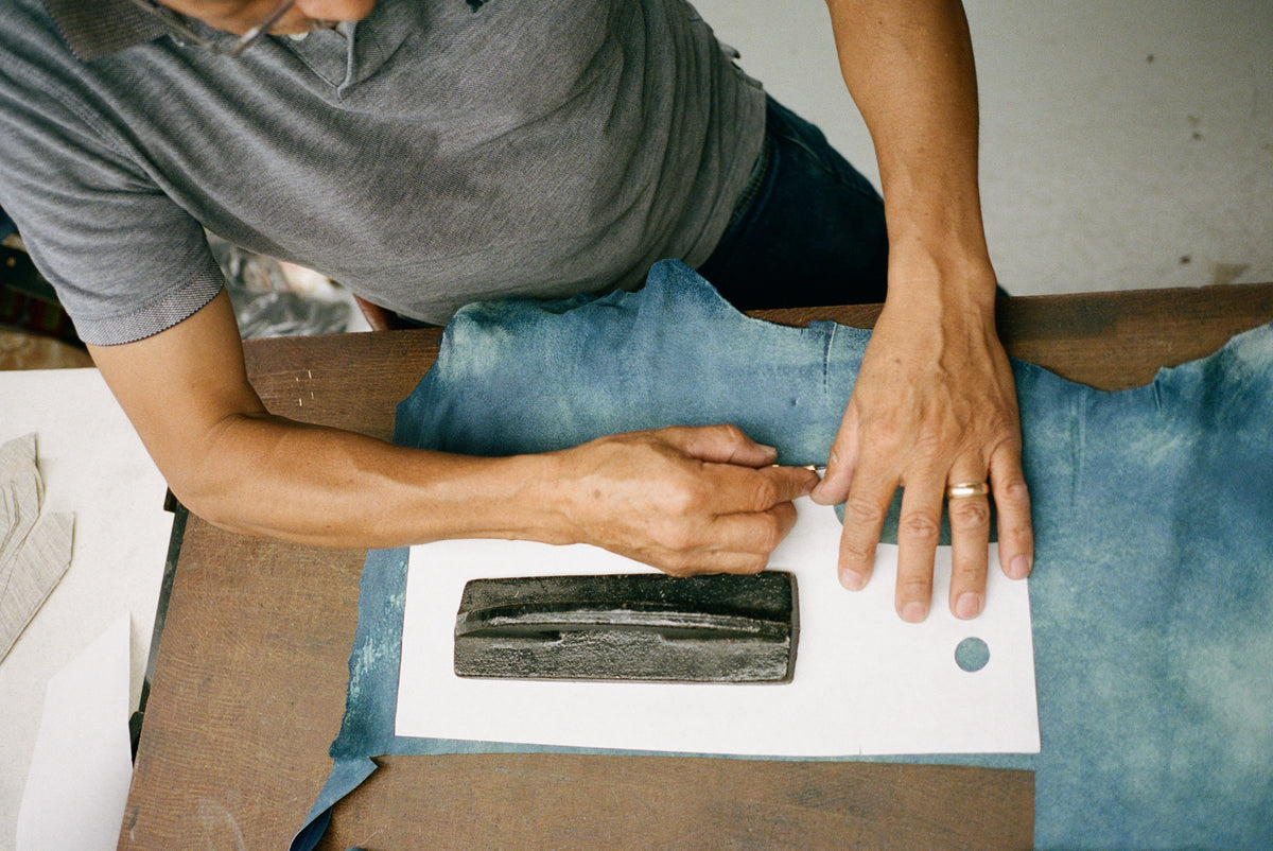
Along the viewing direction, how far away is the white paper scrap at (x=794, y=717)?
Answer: 47.8 centimeters
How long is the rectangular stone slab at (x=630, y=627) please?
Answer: 18.4 centimeters
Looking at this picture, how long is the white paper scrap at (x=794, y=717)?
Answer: 32.3 centimeters
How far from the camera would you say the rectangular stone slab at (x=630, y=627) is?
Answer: 50.3 centimeters
